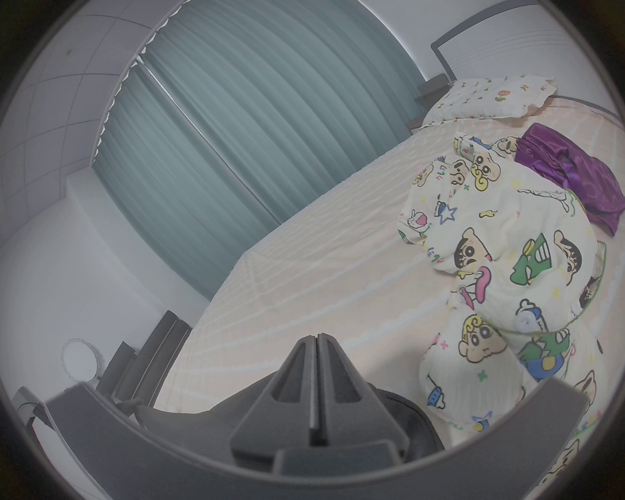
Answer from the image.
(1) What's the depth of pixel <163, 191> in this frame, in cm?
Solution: Its depth is about 137.3 cm.
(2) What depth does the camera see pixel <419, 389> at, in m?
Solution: About 0.118 m.
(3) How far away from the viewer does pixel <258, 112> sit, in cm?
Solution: Maybe 102.7 cm.
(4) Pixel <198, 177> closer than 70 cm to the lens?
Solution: no
